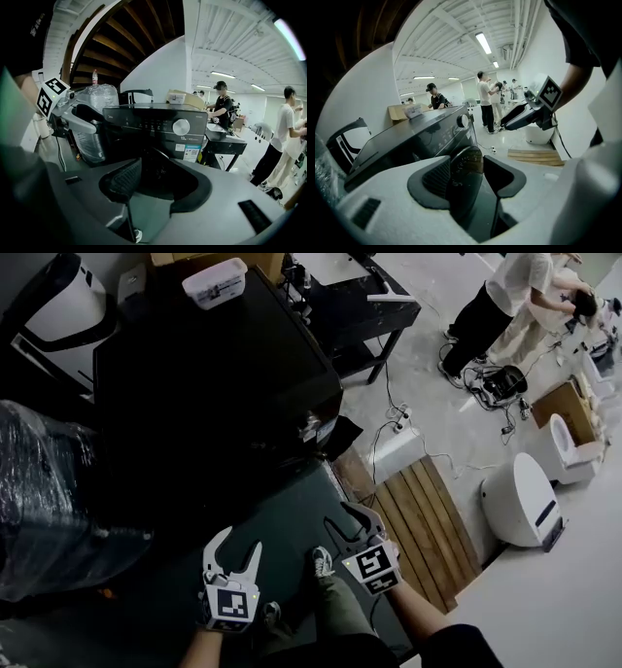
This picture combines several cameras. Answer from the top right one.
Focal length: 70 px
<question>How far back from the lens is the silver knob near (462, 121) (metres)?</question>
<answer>0.349 metres</answer>
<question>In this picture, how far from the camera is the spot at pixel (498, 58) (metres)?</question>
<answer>2.829 metres</answer>
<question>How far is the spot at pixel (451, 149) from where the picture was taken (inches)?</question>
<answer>11.1 inches</answer>
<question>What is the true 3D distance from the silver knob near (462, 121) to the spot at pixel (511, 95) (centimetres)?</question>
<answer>469.4 centimetres</answer>
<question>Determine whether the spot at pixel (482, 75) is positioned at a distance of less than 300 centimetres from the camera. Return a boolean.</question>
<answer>true</answer>
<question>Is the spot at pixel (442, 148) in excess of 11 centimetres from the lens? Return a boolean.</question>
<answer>true</answer>
